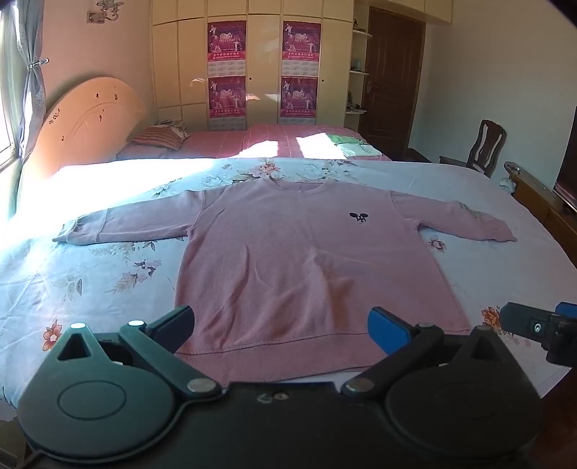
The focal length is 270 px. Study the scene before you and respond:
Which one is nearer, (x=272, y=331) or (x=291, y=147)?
(x=272, y=331)

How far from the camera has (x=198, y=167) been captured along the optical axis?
2.660 feet

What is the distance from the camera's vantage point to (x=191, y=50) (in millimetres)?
2060

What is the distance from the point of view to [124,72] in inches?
62.29

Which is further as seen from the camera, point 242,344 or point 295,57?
point 295,57

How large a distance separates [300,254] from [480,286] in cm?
38.7

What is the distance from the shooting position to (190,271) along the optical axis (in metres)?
0.459

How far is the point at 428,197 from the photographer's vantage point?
0.706 meters

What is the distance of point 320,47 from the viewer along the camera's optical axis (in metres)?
2.194

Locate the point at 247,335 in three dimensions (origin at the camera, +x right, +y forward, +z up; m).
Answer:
(-0.048, 0.360, -0.126)

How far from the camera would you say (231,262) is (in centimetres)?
47.8

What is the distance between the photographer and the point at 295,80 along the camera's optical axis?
2419 mm

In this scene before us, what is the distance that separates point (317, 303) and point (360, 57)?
131.43 inches

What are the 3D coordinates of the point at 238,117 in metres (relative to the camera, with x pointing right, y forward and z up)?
(-0.459, 2.604, 1.363)

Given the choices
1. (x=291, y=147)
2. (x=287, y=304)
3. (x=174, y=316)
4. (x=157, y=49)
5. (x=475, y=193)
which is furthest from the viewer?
(x=157, y=49)

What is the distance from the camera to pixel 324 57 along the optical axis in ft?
7.470

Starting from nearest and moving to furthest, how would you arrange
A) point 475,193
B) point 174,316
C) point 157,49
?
point 174,316
point 475,193
point 157,49

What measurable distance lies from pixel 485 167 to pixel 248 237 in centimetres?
273.9

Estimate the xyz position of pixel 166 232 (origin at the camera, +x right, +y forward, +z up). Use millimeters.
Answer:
(-249, 541, 28)

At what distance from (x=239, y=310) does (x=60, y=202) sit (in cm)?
67.1

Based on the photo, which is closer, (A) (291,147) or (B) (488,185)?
(B) (488,185)

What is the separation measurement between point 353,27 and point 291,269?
2.979 m

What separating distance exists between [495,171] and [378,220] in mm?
2430
